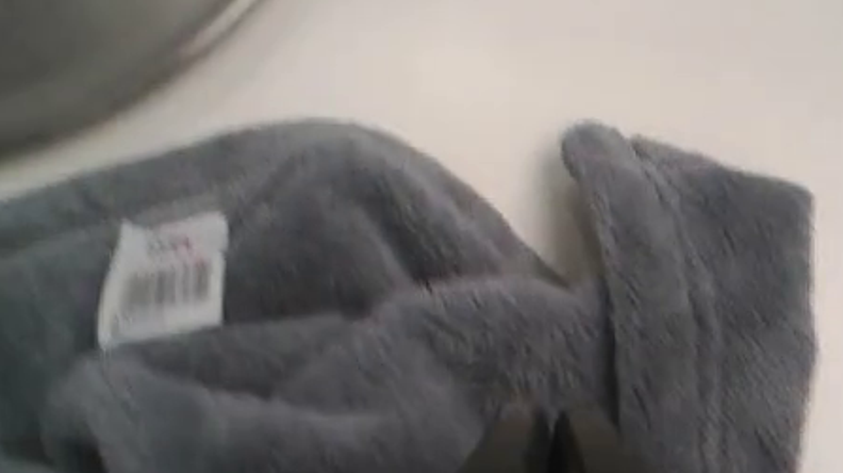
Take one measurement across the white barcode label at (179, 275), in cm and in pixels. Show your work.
Physical size ≈ 3.3 cm
Endpoints: (102, 286), (226, 269)
Size in the image = √((226 − 102)² + (286 − 269)²) = 125 px
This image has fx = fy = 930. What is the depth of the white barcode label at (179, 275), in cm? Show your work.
Depth = focal length × physical size ÷ size in the image = 930 × 3.3 ÷ 125 = 24.6 cm
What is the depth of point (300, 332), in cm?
23.7
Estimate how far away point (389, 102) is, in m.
0.278
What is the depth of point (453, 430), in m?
0.216
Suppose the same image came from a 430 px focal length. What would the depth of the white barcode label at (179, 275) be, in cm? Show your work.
Depth = focal length × physical size ÷ size in the image = 430 × 3.3 ÷ 125 = 11.4 cm
